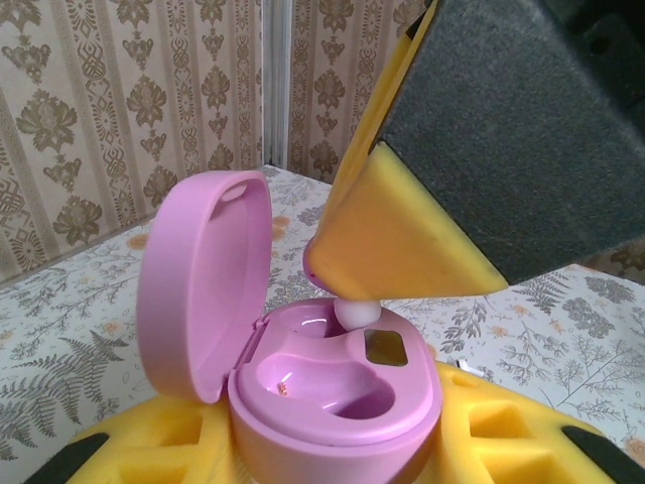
Question: Which one is farther, camera-wise: pixel <466, 257> or pixel <105, 271>?
Options: pixel <466, 257> | pixel <105, 271>
Answer: pixel <105, 271>

Question: Which one is farther, camera-wise: pixel <544, 393> or pixel <375, 286>?
Options: pixel <375, 286> | pixel <544, 393>
Answer: pixel <544, 393>

Question: Which one is farther, camera-wise: pixel <312, 75> or pixel <385, 350>?
Options: pixel <385, 350> | pixel <312, 75>
Answer: pixel <312, 75>

Question: Could you estimate how far pixel <313, 353> is from the camera?
Options: 1.9 cm | 8.0 cm | 3.9 cm | 0.9 cm
Answer: 8.0 cm

